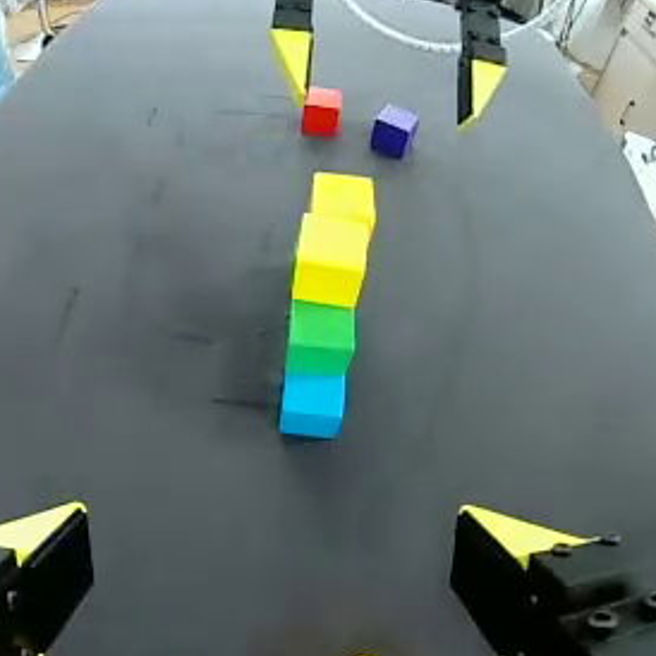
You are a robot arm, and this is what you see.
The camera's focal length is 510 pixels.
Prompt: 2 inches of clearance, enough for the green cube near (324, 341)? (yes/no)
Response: yes

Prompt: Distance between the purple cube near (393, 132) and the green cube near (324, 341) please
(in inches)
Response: 9 inches

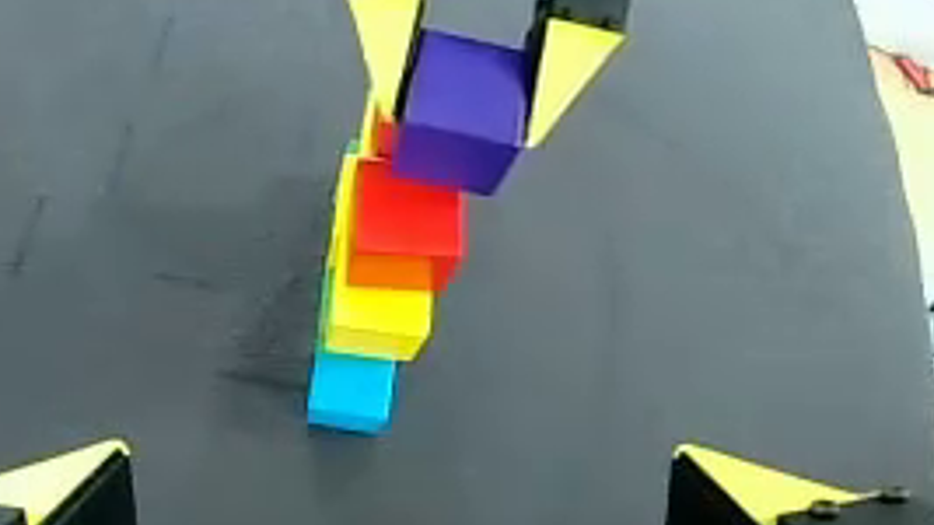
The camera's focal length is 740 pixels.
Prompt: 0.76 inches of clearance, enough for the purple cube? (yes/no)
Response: no

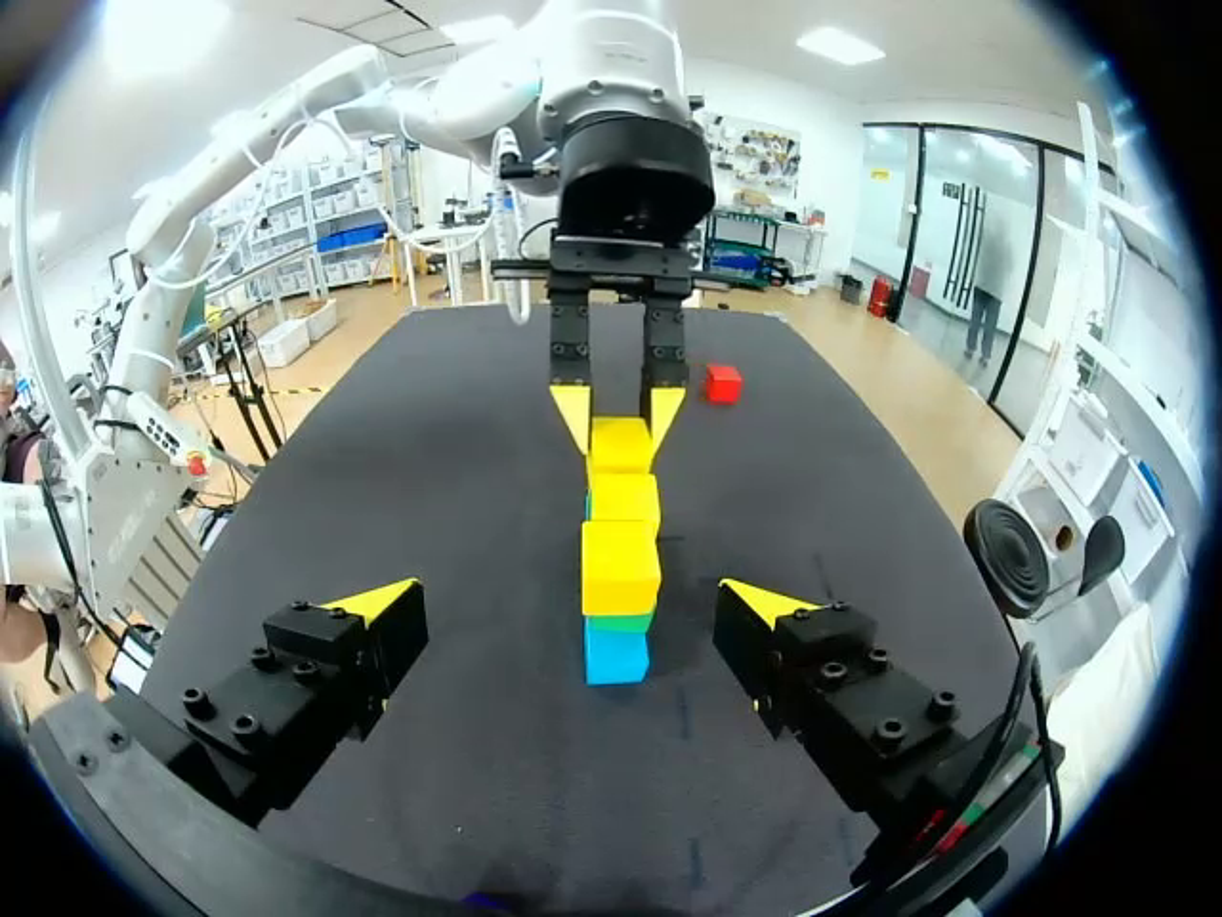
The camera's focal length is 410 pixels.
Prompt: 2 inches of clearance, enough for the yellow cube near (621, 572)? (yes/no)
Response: yes

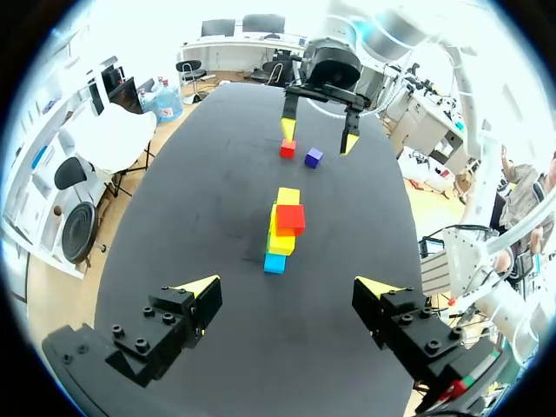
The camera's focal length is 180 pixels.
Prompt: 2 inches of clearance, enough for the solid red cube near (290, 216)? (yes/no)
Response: yes

